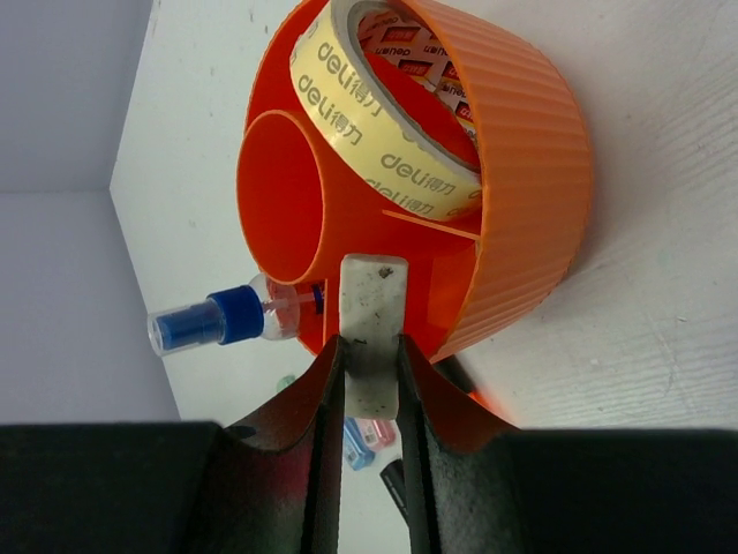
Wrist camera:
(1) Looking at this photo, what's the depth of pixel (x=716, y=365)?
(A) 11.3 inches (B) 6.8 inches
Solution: B
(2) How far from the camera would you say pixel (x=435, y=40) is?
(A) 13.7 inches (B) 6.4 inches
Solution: B
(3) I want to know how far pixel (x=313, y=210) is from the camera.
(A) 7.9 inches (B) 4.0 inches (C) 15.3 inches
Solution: A
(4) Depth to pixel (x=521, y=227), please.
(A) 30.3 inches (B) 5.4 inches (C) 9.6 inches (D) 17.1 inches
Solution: B
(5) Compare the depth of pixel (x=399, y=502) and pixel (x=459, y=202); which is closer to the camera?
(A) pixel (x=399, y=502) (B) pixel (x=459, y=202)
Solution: B
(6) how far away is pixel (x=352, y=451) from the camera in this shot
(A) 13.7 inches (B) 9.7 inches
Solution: A
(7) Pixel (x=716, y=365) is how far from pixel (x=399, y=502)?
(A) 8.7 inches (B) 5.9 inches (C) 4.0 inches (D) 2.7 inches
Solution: A
